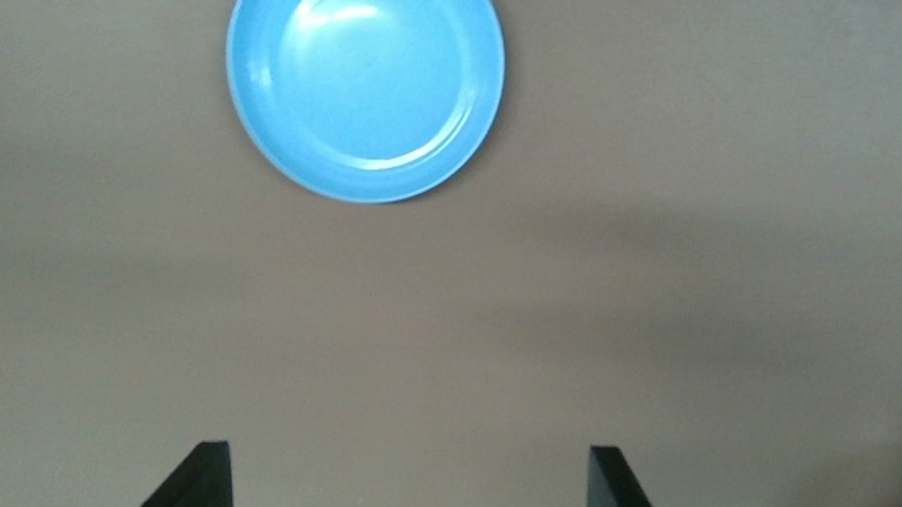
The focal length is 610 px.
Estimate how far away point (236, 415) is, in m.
0.538
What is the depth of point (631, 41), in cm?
45.5
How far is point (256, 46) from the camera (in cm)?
44.5
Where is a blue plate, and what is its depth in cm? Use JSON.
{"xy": [366, 44], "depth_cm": 45.2}
